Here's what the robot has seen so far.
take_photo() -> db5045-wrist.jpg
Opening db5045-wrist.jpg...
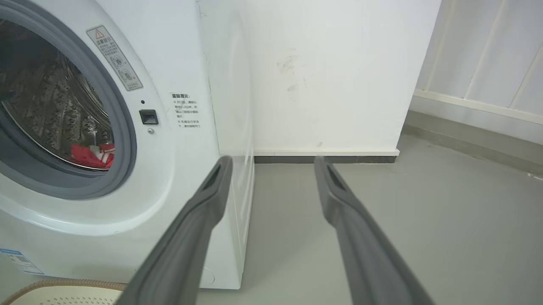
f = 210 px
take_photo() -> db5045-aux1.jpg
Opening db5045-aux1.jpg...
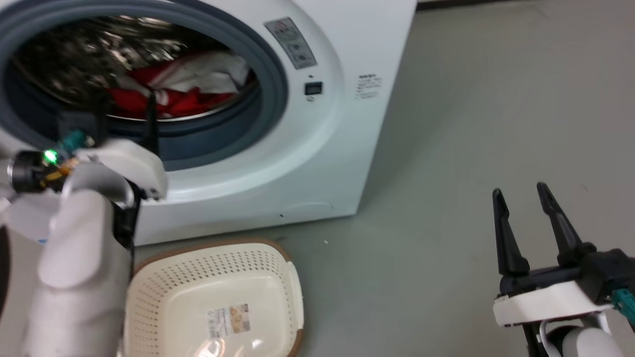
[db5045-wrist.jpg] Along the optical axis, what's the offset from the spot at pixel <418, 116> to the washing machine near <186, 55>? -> -44 inches.
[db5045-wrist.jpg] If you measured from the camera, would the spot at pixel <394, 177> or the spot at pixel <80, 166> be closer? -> The spot at pixel <80, 166>.
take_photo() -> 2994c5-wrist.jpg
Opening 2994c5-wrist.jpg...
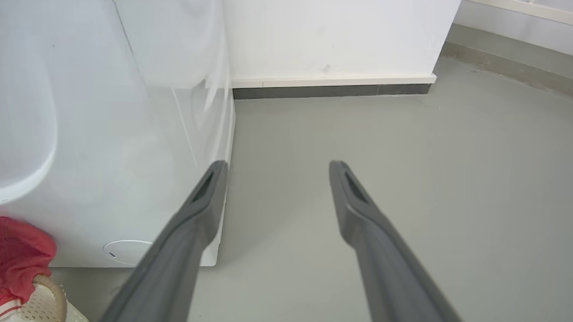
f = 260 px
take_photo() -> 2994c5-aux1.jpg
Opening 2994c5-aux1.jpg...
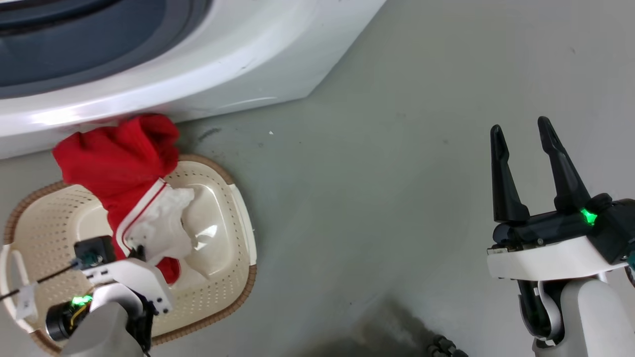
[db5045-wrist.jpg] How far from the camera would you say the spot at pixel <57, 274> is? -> 20 inches.
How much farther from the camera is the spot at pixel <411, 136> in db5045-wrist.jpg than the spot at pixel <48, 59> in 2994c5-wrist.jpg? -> 42 inches.
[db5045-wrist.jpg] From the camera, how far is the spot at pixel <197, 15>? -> 9 inches.
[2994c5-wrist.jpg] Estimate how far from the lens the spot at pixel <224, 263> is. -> 20 inches.
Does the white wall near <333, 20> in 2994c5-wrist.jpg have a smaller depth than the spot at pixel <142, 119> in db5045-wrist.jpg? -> No.
